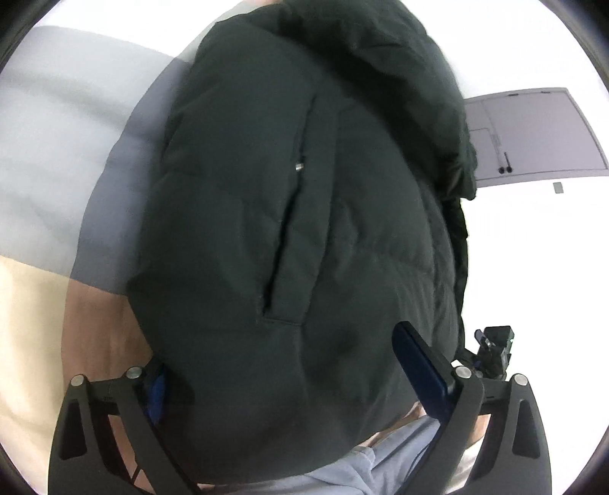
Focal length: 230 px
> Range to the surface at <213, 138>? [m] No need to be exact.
0.11 m
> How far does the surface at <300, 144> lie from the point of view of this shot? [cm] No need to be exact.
15 cm
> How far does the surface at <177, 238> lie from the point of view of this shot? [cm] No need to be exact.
10 cm
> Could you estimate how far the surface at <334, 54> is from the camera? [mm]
171 mm
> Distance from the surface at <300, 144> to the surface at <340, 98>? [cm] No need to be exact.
11 cm
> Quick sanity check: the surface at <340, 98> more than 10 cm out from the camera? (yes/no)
Yes
